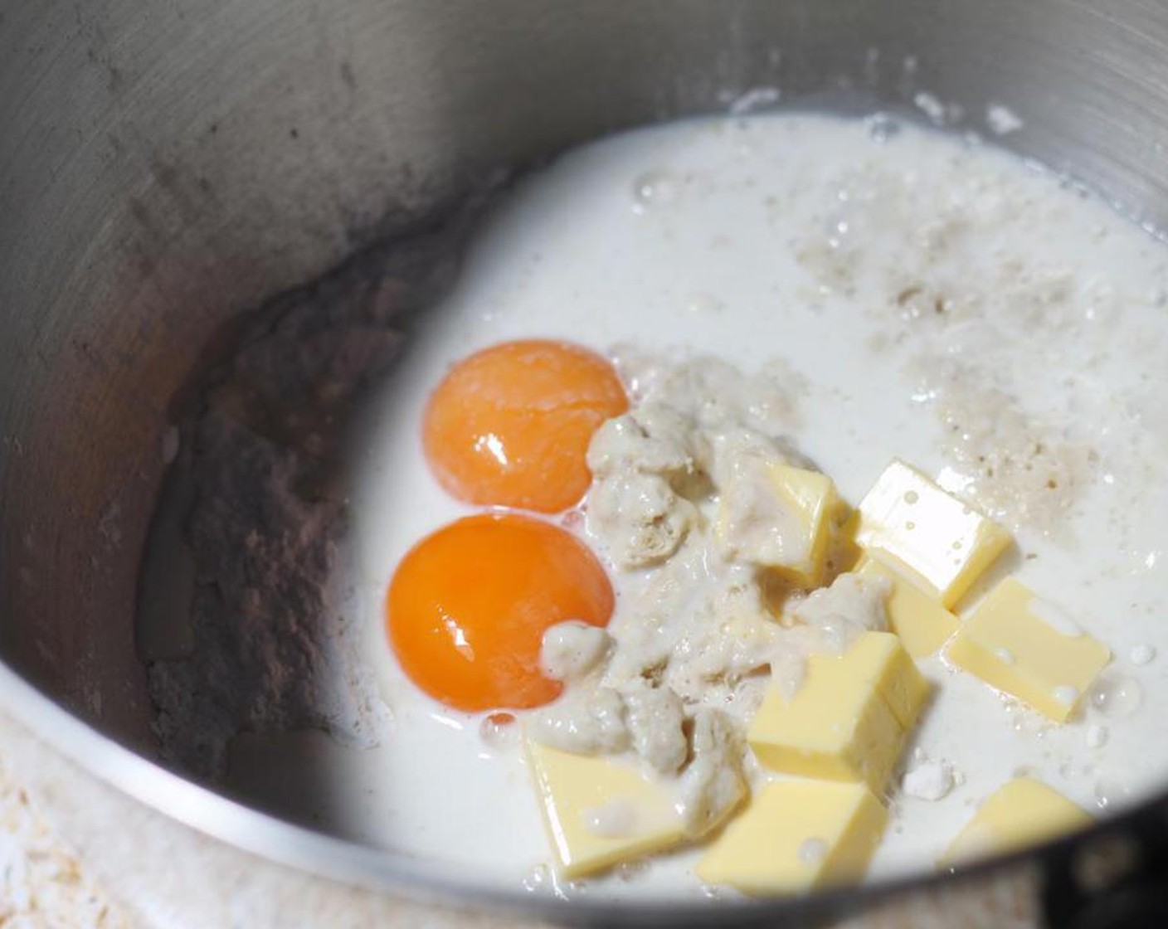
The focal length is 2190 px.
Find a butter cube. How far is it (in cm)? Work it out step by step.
Pixel: (796, 839)
Edges: (696, 869), (885, 811)
Size in pixels = sqrt((885 - 696)**2 + (869 - 811)**2) = 198 px
Physical size ~ 3.1 cm
Depth = focal length * physical size / size in pixels = 2190 * 3.1 / 198 = 34.3 cm
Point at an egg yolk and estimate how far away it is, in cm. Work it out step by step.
Pixel: (491, 609)
Edges: (400, 663), (586, 548)
Size in pixels = sqrt((586 - 400)**2 + (663 - 548)**2) = 219 px
Physical size ~ 3.8 cm
Depth = focal length * physical size / size in pixels = 2190 * 3.8 / 219 = 38.0 cm
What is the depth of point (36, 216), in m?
0.382
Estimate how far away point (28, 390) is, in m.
0.380
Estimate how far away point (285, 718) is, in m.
0.381
